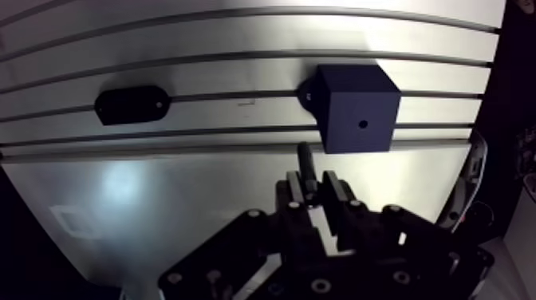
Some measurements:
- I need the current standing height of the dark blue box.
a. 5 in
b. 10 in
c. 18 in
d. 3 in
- d.
